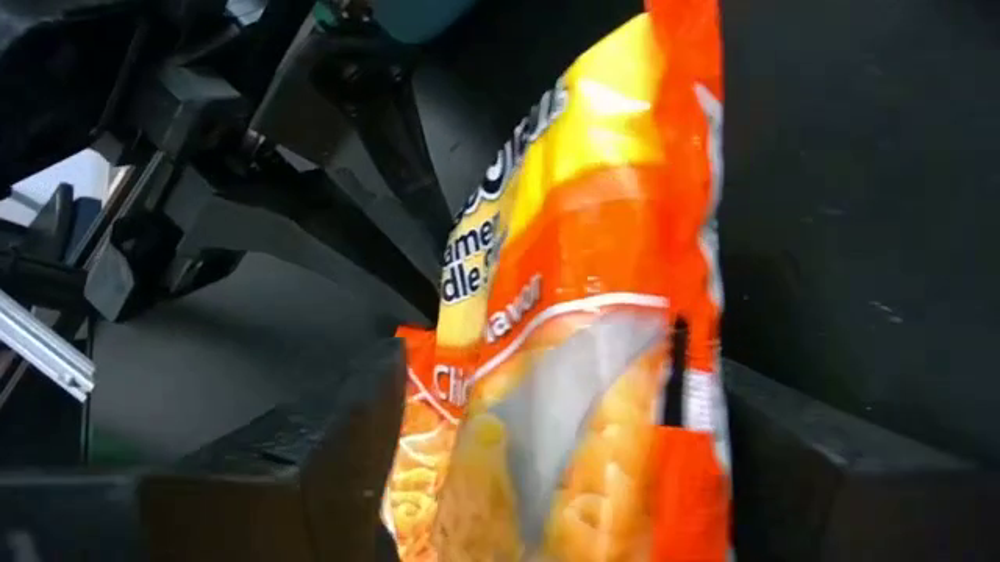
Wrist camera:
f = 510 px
<question>For this image, determine the depth of the packet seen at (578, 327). [cm] Just the number.</question>
<answer>8.2</answer>
<question>What left-right and up-down translation of the end effector aligns it with the packet, leaving depth alone? [cm]</question>
<answer>right by 0.2; up by 2.0</answer>
